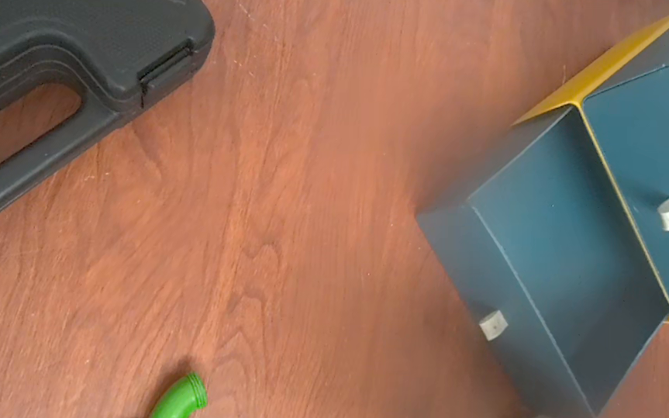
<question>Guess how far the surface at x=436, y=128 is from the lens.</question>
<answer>41 centimeters.</answer>
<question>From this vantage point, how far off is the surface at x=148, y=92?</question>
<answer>27 centimeters.</answer>
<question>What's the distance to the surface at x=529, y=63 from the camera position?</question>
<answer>47 centimeters.</answer>
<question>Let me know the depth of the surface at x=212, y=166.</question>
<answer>33 centimeters.</answer>
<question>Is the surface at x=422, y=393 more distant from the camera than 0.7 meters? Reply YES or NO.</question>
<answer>NO.</answer>
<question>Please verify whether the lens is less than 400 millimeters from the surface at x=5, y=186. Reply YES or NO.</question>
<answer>YES.</answer>
